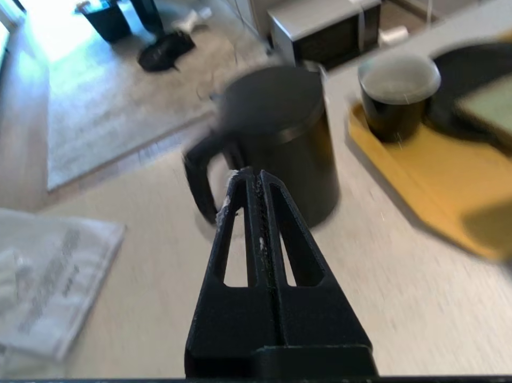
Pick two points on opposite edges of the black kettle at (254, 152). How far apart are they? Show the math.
True span ≈ 16.5 cm
Edges: (184, 164), (331, 140)
Apparent span = √((331 − 184)² + (164 − 140)²) = 149 px
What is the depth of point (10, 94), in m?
3.005
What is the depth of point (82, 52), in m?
3.077
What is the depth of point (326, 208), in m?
0.459
